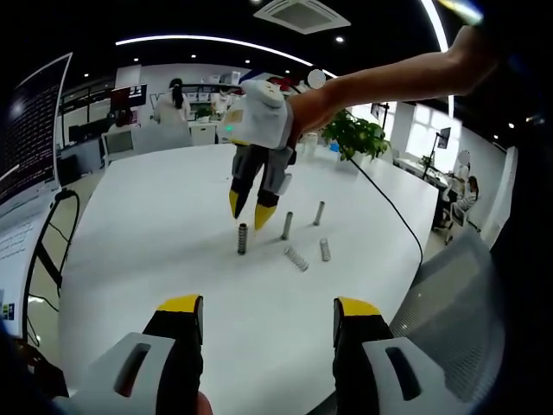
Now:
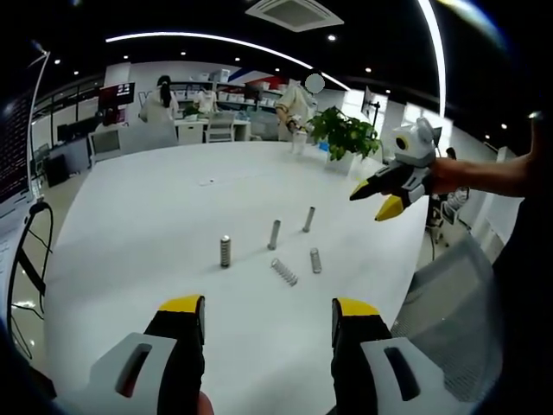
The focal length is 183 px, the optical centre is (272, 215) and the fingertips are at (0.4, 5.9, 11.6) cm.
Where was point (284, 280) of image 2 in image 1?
[296, 266]
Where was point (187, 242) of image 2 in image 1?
[204, 232]
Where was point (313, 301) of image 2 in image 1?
[322, 288]
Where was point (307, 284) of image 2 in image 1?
[316, 271]
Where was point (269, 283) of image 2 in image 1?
[281, 269]
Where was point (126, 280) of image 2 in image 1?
[143, 267]
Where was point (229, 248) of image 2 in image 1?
[246, 235]
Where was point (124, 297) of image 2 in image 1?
[140, 283]
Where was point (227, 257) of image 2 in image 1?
[244, 244]
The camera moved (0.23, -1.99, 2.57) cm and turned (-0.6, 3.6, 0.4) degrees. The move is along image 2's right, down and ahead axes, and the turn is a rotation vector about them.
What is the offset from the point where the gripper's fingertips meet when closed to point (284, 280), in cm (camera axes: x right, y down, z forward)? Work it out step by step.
In image 1: (296, 266)
Lens distortion: too large to triangulate
Depth by eye ≈ 27.6 cm
Right of the camera ≈ 2.0 cm
Down from the camera ≈ 10.1 cm
From the fingertips = (right, down, depth) − fingertips = (2.0, 10.1, 27.6) − (0.4, 5.9, 11.6) = (1.6, 4.2, 16.0) cm
Between the fingers? no
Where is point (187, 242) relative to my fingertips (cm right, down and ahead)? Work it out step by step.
In image 1: (204, 232)
Lens distortion: too large to triangulate
Depth by eye ≈ 30.9 cm
Right of the camera ≈ -15.7 cm
Down from the camera ≈ 4.9 cm
From the fingertips = (right, down, depth) − fingertips = (-15.7, 4.9, 30.9) − (0.4, 5.9, 11.6) = (-16.1, -1.0, 19.3) cm
Between the fingers? no
